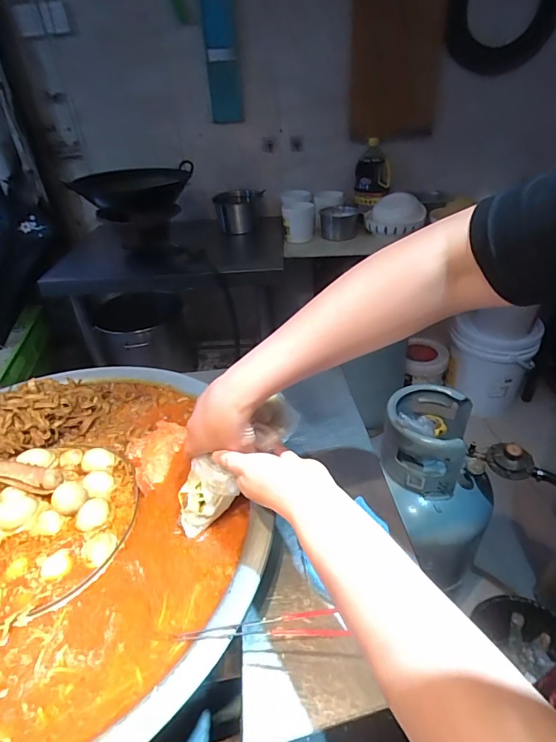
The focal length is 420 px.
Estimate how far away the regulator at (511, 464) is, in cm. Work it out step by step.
Endpoints: (467, 461), (555, 473)
Real size ≈ 17.9 cm
Size in the image = √((555 − 467)² + (473 − 461)²) = 89 px
Depth = focal length × real size ÷ size in the image = 420 × 17.9 ÷ 89 = 84.5 cm
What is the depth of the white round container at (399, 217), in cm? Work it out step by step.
Endpoints: (364, 214), (427, 214)
Real size ≈ 23.7 cm
Size in the image = 427 − 364 = 63 px
Depth = focal length × real size ÷ size in the image = 420 × 23.7 ÷ 63 = 158.0 cm
